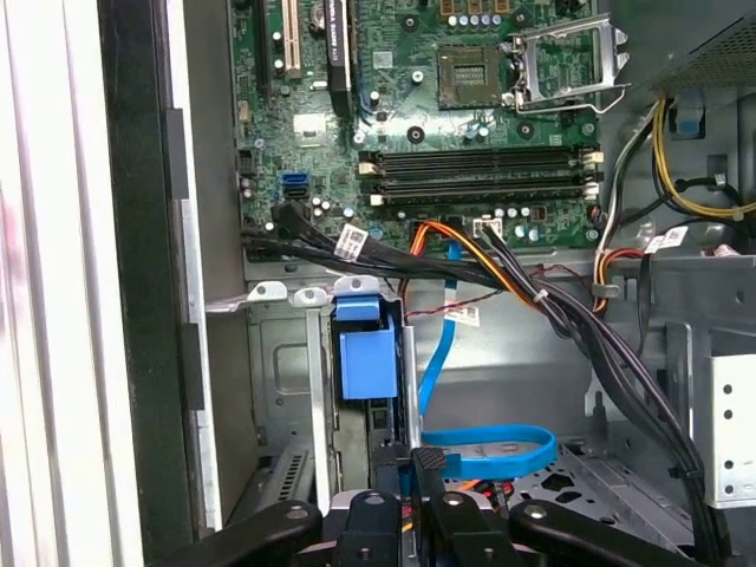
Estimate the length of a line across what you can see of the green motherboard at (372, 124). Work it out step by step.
True span ≈ 24.4 cm
Edge pixels: (236, 124), (595, 124)
Span in the image = 595 − 236 = 359 px
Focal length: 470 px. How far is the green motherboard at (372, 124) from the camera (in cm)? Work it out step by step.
Distance = focal length × true span ÷ span in the image = 470 × 24.4 ÷ 359 = 31.9 cm
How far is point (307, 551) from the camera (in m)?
0.103
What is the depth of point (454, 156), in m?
0.314
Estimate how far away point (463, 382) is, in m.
0.344
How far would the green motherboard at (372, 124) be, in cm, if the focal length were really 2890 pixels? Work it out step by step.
Distance = focal length × true span ÷ span in the image = 2890 × 24.4 ÷ 359 = 196.4 cm
